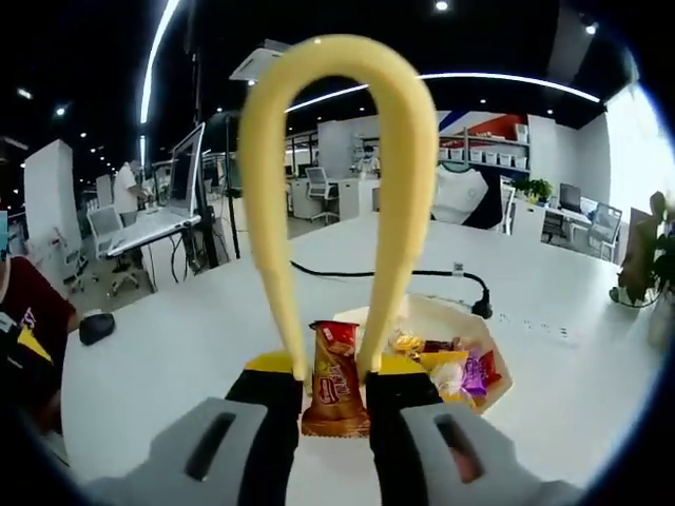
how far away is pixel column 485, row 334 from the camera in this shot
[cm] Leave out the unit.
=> 20.4
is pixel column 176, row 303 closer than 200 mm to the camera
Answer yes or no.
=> No.
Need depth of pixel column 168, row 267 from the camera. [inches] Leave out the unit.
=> 59.0
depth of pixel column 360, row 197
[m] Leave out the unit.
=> 3.211
